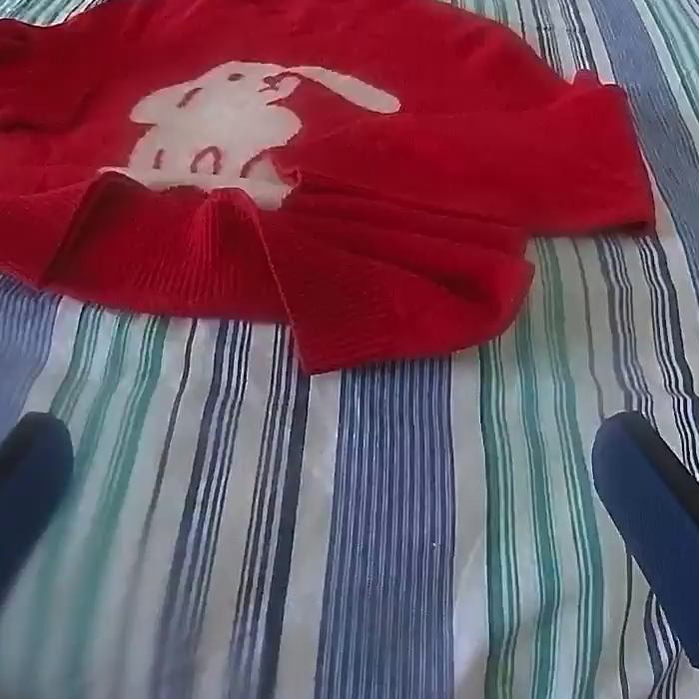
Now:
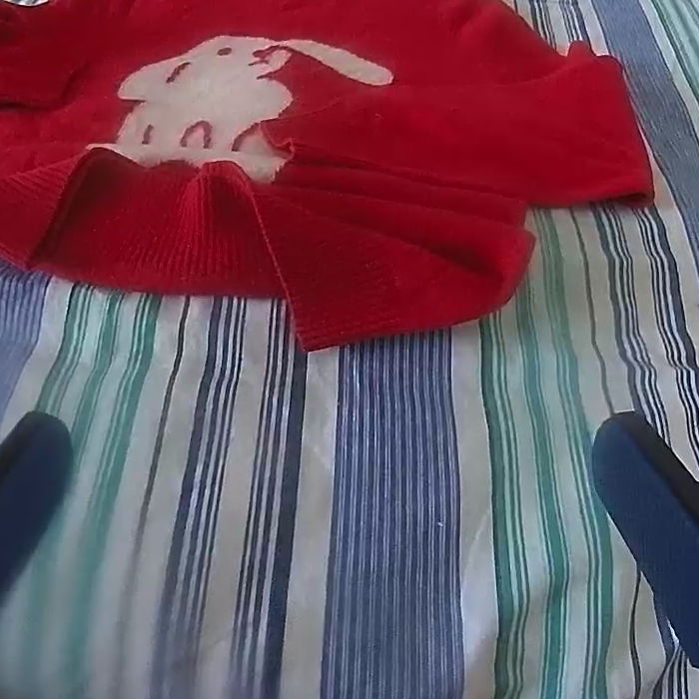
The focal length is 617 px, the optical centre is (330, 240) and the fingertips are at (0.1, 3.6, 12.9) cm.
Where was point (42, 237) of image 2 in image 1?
[53, 257]
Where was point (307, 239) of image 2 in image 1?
[311, 265]
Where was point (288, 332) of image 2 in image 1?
[292, 356]
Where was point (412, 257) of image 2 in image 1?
[413, 284]
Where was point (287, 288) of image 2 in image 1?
[290, 313]
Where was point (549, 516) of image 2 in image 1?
[542, 539]
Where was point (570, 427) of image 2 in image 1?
[566, 452]
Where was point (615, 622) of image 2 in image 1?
[604, 643]
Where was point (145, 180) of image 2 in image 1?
[154, 204]
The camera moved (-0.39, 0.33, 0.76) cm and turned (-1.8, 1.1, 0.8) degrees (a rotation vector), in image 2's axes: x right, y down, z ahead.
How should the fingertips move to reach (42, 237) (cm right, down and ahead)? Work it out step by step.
Same point in image 1: (53, 257)
Lens distortion: too large to triangulate
Depth by eye: about 28.8 cm
Right of the camera: about -14.6 cm
Down from the camera: about -0.1 cm
From the fingertips = (right, down, depth) - fingertips = (-14.6, -0.1, 28.8) - (0.1, 3.6, 12.9) = (-14.7, -3.7, 15.9) cm
Would closing now pinch that exact spot? no
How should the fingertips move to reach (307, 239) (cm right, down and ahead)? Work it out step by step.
Same point in image 1: (311, 265)
Lens distortion: small
Without the rotation = (311, 265) rotated by (1.8, -1.1, -0.8) degrees = (299, 246)
Parallax in x = 299 - 307 = -8 px, too small to triangulate
Depth by eye: about 29.9 cm
Right of the camera = (x - centre x) * depth / focal length = (307 - 330) * 29.9 / 617 = -1.1 cm
Down from the camera = (y - centre y) * depth / focal length = (239 - 240) * 29.9 / 617 = 0.0 cm
From the fingertips = (right, down, depth) - fingertips = (-1.1, 0.0, 29.9) - (0.1, 3.6, 12.9) = (-1.2, -3.6, 17.0) cm
Would closing now pinch that exact spot? no
